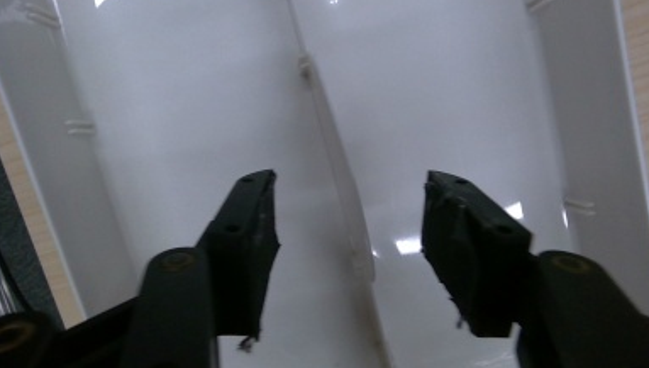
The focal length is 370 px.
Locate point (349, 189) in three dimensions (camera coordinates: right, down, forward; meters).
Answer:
(0.016, 0.003, 0.233)

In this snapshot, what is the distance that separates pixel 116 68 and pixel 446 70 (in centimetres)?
20.1

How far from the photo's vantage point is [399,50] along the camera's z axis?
222mm

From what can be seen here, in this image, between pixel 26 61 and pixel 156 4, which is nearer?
pixel 26 61

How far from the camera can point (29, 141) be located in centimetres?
18.5

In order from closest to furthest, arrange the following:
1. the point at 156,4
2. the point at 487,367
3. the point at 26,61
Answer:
the point at 26,61 < the point at 156,4 < the point at 487,367

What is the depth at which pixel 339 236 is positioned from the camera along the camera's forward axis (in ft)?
0.782

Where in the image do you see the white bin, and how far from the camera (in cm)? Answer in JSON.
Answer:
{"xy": [470, 80], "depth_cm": 22.6}

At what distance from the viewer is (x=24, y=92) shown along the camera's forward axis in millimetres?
188

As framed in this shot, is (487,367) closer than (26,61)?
No

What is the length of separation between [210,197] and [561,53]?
227 mm

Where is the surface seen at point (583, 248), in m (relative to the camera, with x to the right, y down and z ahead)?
(0.163, 0.041, 0.233)

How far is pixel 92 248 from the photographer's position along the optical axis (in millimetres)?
205

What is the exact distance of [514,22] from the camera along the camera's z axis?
225mm

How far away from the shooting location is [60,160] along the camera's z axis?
0.199m

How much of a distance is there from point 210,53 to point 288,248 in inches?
5.12

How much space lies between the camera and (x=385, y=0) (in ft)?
0.718

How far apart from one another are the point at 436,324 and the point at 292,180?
0.455 feet
